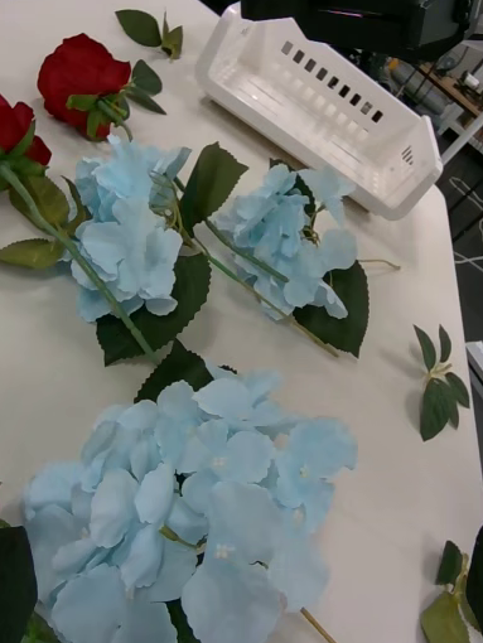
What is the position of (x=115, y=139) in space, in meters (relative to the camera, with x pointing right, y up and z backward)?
(-0.094, 0.136, -0.364)

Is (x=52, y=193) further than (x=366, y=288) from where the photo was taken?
No

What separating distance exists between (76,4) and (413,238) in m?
0.603

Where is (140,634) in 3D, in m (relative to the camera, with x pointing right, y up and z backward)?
(-0.040, -0.126, -0.204)

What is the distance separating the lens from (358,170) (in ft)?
2.698

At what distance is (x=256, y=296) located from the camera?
475mm

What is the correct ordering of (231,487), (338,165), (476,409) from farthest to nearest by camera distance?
(476,409) → (338,165) → (231,487)

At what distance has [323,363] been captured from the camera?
1.531ft

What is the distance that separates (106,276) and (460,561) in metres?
0.341

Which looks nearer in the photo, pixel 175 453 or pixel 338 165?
pixel 175 453

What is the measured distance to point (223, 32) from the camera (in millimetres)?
633

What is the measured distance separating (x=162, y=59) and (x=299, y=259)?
0.444 m

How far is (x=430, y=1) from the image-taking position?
22.6 centimetres

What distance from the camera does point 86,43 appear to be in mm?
451

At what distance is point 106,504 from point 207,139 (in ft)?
1.698

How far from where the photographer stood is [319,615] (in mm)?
311

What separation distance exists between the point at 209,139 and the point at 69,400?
429 millimetres

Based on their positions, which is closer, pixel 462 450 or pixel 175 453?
pixel 175 453

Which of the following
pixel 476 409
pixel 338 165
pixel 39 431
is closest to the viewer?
pixel 39 431

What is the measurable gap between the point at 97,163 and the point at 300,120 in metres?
0.554

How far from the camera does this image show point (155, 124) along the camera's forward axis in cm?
57.9

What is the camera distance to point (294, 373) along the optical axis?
0.437 meters

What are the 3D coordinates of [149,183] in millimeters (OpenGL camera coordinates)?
(-66, 99, -350)
